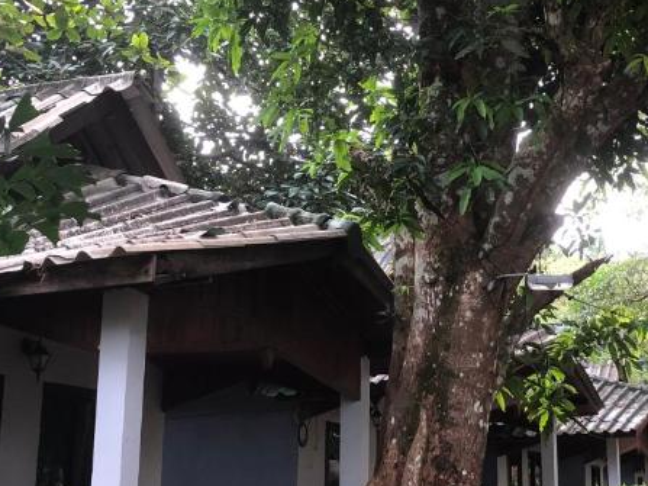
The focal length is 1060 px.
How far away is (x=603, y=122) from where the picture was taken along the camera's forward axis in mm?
7212

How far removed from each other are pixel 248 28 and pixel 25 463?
148 inches

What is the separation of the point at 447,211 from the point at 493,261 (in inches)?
19.2

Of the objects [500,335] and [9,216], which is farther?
[500,335]

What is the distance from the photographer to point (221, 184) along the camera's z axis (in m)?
14.6

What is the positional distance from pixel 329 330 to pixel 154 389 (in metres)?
1.62

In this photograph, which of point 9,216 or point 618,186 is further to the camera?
point 618,186

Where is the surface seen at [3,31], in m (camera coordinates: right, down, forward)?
(-1.94, -1.30, 6.71)

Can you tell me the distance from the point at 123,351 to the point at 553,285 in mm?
2984

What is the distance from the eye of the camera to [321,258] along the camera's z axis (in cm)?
764

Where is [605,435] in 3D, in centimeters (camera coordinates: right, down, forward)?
(445, 305, 1655)

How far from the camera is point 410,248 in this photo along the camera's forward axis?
321 inches

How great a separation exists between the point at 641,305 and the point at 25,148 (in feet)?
43.3

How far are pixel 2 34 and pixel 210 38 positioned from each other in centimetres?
176

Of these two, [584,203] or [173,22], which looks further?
[173,22]

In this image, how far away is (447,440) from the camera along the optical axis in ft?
23.3

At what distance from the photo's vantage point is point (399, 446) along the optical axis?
730 centimetres

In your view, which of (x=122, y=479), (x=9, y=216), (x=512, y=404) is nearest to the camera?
(x=9, y=216)

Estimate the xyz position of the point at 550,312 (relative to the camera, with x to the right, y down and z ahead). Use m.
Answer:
(2.02, 0.62, 9.37)

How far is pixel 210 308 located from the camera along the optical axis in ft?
23.6

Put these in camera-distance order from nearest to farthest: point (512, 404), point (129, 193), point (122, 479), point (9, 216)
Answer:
point (9, 216) < point (122, 479) < point (129, 193) < point (512, 404)

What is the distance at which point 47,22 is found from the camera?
297 inches

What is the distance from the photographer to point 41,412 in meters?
8.82
